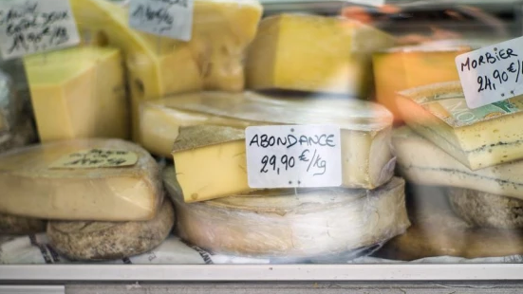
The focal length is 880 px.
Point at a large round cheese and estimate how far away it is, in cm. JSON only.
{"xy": [290, 220], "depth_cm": 122.6}
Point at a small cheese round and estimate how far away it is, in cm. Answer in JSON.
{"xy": [110, 236], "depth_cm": 126.3}
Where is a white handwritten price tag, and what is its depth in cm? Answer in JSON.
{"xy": [293, 156], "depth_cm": 122.7}
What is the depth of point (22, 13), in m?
1.441
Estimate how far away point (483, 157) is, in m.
1.229
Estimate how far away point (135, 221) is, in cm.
127.5
